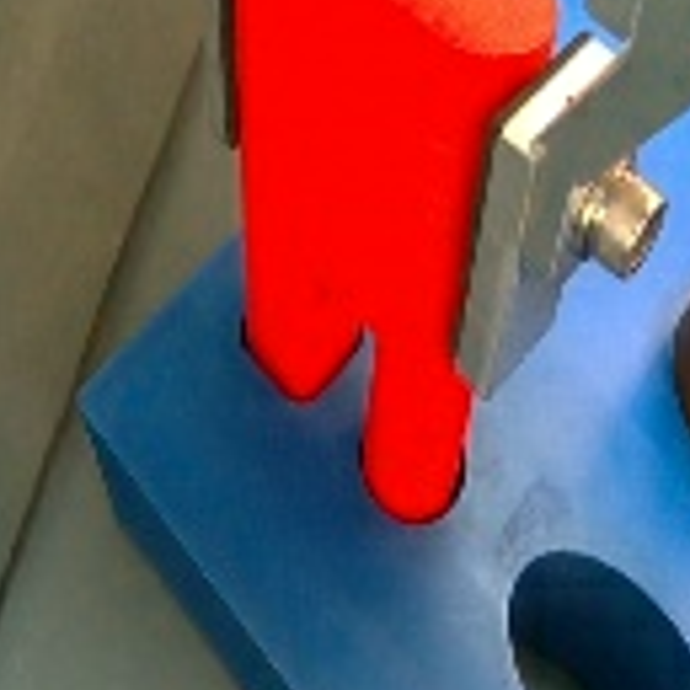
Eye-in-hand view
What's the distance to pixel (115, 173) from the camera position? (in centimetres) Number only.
24.3
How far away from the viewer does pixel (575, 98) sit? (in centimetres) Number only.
10.2
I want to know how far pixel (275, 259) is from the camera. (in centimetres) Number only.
15.8
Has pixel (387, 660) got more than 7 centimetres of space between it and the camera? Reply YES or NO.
YES
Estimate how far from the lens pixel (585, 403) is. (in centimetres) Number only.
18.6
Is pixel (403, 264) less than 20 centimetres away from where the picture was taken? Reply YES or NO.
YES
